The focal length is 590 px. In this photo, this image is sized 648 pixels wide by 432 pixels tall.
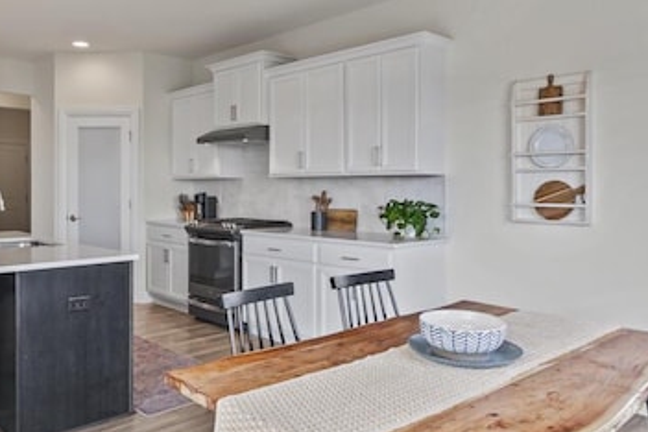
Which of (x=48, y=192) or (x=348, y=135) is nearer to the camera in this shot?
(x=348, y=135)

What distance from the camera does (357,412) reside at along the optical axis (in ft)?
4.68

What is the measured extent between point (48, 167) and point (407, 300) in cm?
416

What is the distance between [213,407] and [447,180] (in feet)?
10.1

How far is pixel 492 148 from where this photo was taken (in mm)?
4020

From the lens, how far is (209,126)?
573cm

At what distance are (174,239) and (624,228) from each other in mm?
3865

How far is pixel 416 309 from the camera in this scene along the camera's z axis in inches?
160

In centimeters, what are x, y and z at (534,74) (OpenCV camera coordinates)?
(127, -88, 380)

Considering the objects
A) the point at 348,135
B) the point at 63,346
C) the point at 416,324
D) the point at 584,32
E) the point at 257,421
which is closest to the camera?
the point at 257,421

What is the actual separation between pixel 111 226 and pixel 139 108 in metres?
1.29

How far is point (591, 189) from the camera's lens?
11.7 ft

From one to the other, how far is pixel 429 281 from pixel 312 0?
225cm

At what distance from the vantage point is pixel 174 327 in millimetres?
5199

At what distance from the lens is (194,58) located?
250 inches

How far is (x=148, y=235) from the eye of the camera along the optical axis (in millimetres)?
6116

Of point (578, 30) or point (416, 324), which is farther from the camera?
point (578, 30)

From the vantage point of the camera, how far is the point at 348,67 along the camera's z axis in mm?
4487

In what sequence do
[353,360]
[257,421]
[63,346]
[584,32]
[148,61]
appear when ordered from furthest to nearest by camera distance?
[148,61] → [584,32] → [63,346] → [353,360] → [257,421]

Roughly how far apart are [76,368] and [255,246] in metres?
2.07

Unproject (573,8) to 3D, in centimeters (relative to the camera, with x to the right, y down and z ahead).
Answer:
(143, -122, 361)

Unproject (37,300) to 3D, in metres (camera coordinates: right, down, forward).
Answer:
(-1.41, 0.41, 2.79)
